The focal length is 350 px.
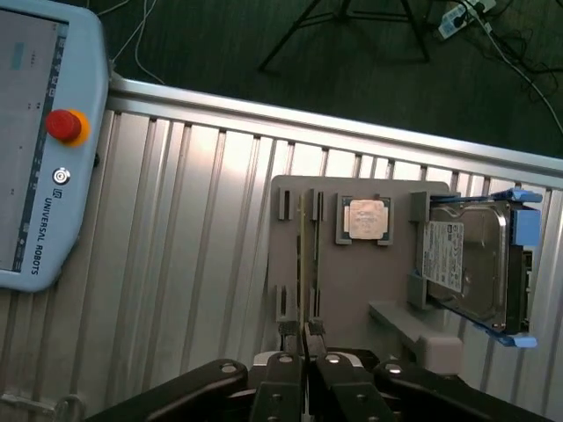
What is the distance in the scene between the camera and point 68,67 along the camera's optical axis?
0.349 metres

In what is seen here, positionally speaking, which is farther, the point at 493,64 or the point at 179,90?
the point at 493,64

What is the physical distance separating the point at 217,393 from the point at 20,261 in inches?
14.14

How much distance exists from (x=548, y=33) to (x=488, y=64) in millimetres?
269

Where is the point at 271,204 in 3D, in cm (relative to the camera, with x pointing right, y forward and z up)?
(-1.0, 39.7, 1.2)

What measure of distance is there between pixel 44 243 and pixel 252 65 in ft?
3.463

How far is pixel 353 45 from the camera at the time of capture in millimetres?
1244

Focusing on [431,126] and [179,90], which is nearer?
[179,90]

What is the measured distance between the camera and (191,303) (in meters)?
0.395

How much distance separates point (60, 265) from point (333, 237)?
29.4 cm

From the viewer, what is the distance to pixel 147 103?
0.393 m

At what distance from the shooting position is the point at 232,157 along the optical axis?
39.8cm

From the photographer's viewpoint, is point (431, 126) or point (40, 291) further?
point (431, 126)

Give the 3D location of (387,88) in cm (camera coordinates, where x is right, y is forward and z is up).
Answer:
(38.6, 124.5, 45.9)

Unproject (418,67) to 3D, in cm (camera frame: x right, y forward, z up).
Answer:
(50.3, 125.5, 54.1)

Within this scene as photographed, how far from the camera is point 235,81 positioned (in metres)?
1.229

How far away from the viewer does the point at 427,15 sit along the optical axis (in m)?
1.240

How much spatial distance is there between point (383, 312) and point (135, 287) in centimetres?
27.8

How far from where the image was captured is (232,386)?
3.64 inches

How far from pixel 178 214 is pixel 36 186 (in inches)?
5.65

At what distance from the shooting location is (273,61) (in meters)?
1.233

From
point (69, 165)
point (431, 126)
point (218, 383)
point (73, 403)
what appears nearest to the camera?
point (218, 383)

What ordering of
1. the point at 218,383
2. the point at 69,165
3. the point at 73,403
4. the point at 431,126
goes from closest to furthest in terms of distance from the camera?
the point at 218,383
the point at 69,165
the point at 73,403
the point at 431,126
